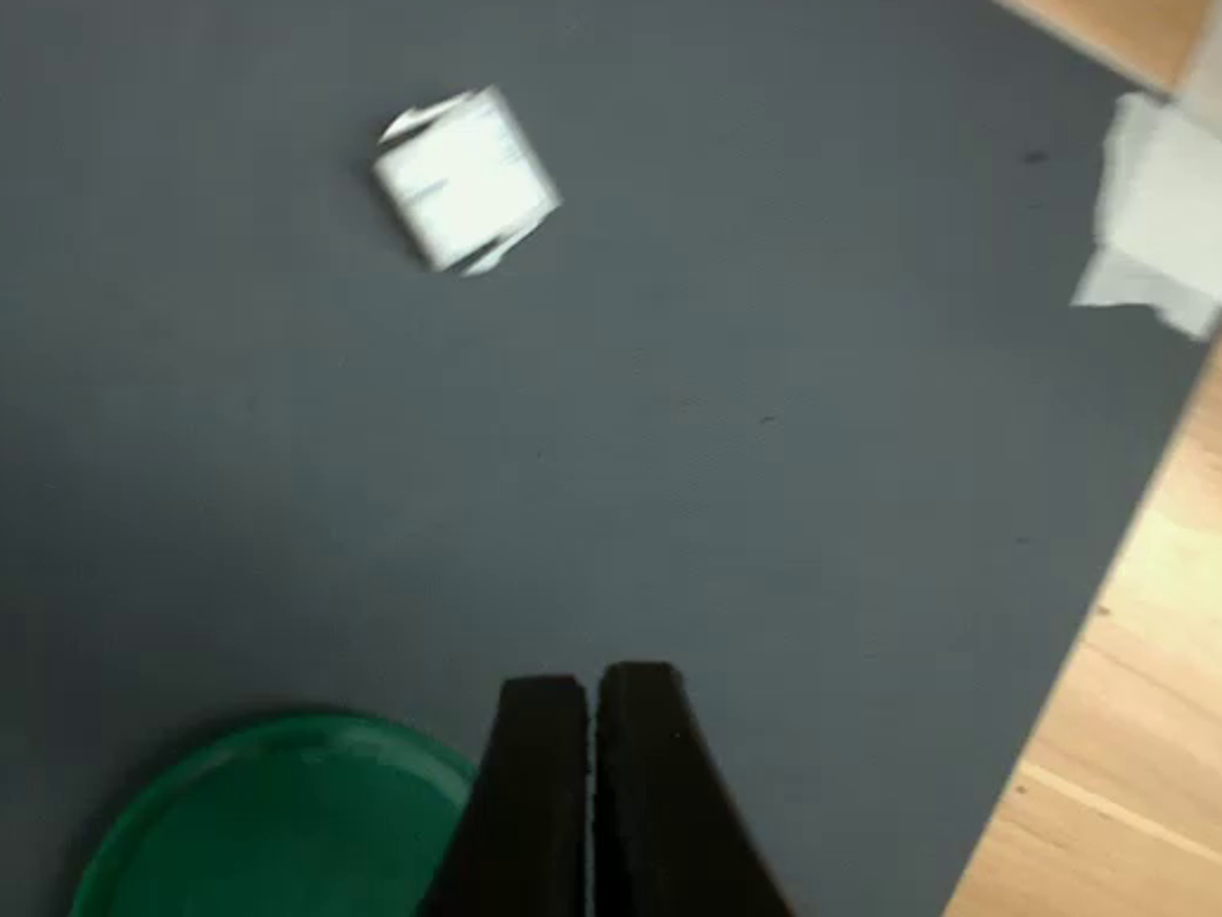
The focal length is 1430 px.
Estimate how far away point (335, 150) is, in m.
0.259
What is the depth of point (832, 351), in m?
0.283
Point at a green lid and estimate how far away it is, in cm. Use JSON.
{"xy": [271, 835], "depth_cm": 26.1}
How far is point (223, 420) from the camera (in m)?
0.257
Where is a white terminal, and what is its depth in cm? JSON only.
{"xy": [462, 178], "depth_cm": 25.5}
